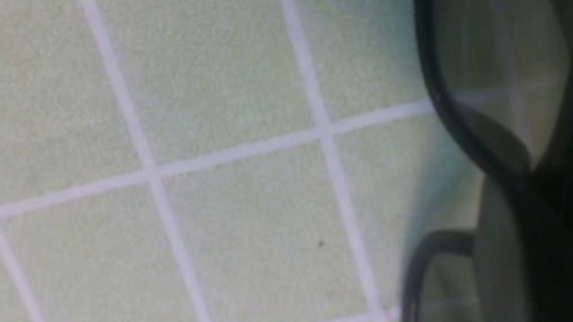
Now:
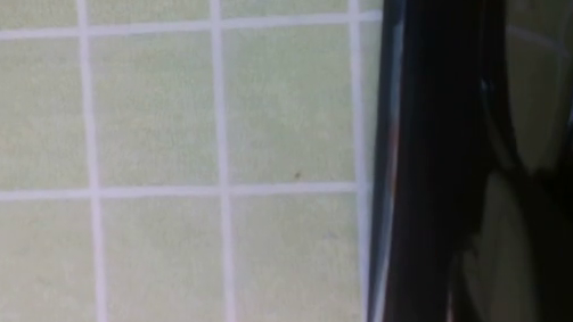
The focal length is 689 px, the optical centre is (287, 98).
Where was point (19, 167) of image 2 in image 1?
out of view
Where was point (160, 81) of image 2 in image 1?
out of view
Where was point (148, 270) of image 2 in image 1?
out of view
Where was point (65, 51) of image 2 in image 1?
out of view
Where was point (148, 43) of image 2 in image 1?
out of view
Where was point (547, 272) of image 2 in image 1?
on the gripper
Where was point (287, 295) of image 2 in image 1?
out of view
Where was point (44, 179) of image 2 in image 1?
out of view
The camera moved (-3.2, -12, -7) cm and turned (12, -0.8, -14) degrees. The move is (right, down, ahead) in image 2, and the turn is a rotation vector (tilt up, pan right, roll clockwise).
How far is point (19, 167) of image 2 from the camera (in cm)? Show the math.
In image 1: out of view, so can't triangulate
Depth by eye ≈ 22.4 cm
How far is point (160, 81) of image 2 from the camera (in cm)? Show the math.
In image 1: out of view, so can't triangulate
Depth by eye ≈ 21.6 cm
